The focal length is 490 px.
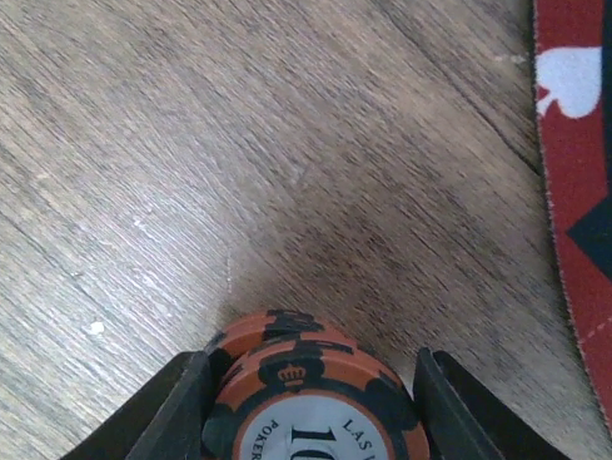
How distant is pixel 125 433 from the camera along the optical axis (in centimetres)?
6.3

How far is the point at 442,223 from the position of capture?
10.1 centimetres

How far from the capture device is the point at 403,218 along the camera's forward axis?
0.331ft

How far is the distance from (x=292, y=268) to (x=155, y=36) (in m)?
0.055

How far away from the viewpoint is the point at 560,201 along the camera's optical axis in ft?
0.316

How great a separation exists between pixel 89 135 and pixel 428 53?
7.1 cm

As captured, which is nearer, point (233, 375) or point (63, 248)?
point (233, 375)

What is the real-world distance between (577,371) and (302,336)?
2.48 inches

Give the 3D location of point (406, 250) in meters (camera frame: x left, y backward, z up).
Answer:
(-0.021, -0.102, -0.004)

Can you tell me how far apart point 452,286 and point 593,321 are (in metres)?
0.029

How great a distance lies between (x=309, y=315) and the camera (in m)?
0.104

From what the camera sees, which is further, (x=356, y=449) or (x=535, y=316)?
(x=535, y=316)

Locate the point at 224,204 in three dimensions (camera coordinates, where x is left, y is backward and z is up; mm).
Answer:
(17, -102, 5)

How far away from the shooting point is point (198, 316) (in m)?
0.107

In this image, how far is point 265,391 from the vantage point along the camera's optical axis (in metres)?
0.082

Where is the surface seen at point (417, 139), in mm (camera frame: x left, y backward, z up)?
(-22, -97, 18)

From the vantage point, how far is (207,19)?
0.094 metres

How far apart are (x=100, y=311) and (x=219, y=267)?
2.9cm

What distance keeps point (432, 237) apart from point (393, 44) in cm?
4.0

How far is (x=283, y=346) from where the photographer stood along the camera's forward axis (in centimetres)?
8.5
